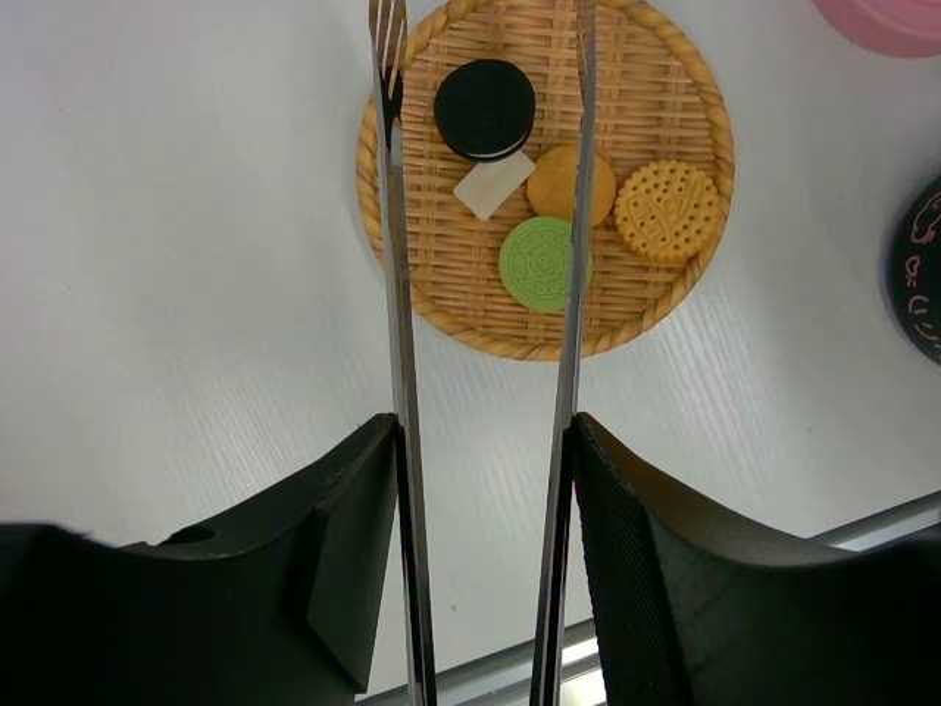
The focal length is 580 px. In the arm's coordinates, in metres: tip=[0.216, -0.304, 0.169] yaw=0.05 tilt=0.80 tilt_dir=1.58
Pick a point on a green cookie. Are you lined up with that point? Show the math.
Green cookie: at (537, 249)
Where the gripper would land, going straight down: (475, 369)
Offset right in the picture ≈ 0.029 m
Offset up in the picture ≈ 0.060 m
Picture right, in the arm's axes = (cos(yaw), sin(yaw)) = (cos(0.05), sin(0.05)) = (0.999, 0.050)
Picture up, in the arm's axes = (-sin(yaw), cos(yaw)) = (-0.050, 0.999)
Move = offset right × picture right + offset up × picture up = 0.029 × (0.999, 0.050) + 0.060 × (-0.050, 0.999) = (0.026, 0.061) m
New position = tip + move = (0.216, -0.304) + (0.026, 0.061) = (0.242, -0.243) m
Length of the move = √(0.026² + 0.061²) = 0.066 m
Lined up (within 0.02 m)? 0.066 ≥ 0.02, so no
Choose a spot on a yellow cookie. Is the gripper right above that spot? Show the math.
Yellow cookie: at (668, 212)
Where the gripper would land, going straight down: (475, 369)
Offset right in the picture ≈ 0.090 m
Offset up in the picture ≈ 0.076 m
Picture right, in the arm's axes = (cos(yaw), sin(yaw)) = (cos(0.05), sin(0.05)) = (0.999, 0.050)
Picture up, in the arm's axes = (-sin(yaw), cos(yaw)) = (-0.050, 0.999)
Move = offset right × picture right + offset up × picture up = 0.090 × (0.999, 0.050) + 0.076 × (-0.050, 0.999) = (0.086, 0.080) m
New position = tip + move = (0.216, -0.304) + (0.086, 0.080) = (0.302, -0.224) m
Length of the move = √(0.086² + 0.080²) = 0.117 m
Lined up (within 0.02 m)? 0.117 ≥ 0.02, so no
